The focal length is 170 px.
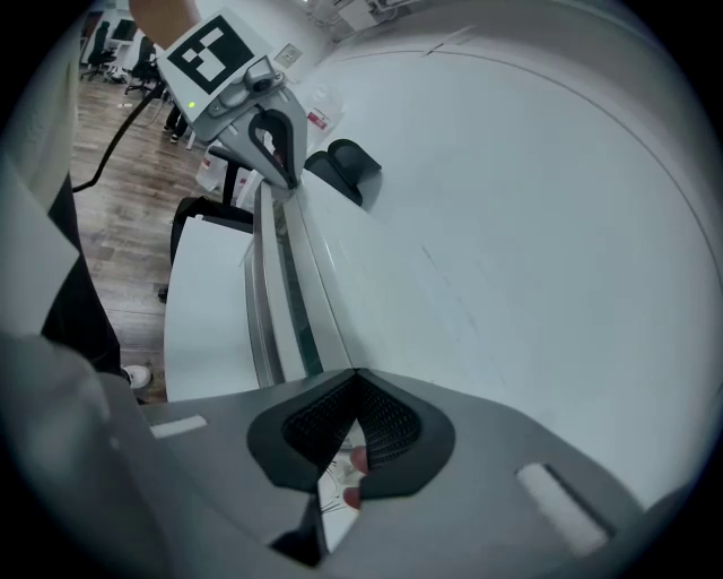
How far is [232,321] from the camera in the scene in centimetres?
28.0

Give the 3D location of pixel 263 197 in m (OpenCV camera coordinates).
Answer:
(-0.107, -0.098, 0.159)

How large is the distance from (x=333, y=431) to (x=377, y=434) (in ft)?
0.08

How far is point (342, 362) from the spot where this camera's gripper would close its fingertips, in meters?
0.01

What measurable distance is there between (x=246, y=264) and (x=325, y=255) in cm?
28.6

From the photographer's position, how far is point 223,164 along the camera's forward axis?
1.18m

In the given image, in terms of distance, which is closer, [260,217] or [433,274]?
[260,217]

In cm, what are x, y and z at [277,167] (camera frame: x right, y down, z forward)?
(-9.7, -13.7, 16.1)

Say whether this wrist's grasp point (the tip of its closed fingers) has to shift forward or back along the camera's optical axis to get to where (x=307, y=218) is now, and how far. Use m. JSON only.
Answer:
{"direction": "forward", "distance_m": 0.062}

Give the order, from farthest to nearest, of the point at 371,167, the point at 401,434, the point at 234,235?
the point at 371,167
the point at 234,235
the point at 401,434

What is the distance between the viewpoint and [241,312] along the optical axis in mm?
303

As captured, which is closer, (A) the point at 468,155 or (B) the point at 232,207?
(A) the point at 468,155

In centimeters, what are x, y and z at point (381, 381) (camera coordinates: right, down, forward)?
(1.1, 5.1, 8.4)

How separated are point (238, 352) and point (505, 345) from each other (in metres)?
0.65

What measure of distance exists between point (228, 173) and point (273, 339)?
1060 millimetres

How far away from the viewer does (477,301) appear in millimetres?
450

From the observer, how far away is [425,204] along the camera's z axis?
1.898 ft

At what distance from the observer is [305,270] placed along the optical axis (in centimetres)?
15.0

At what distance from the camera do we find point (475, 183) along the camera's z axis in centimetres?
47.1

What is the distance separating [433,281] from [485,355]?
0.28m

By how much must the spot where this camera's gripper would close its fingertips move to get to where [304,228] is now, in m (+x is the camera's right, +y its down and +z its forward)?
(-0.051, -0.112, 0.058)

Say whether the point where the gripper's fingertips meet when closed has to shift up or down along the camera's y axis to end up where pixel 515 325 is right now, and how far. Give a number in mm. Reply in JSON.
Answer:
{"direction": "down", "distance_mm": 56}

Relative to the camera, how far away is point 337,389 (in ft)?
0.27

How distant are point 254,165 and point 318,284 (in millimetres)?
154

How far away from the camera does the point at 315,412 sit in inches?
2.58

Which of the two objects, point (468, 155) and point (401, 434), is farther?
point (468, 155)

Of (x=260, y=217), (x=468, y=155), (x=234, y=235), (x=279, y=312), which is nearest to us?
(x=279, y=312)
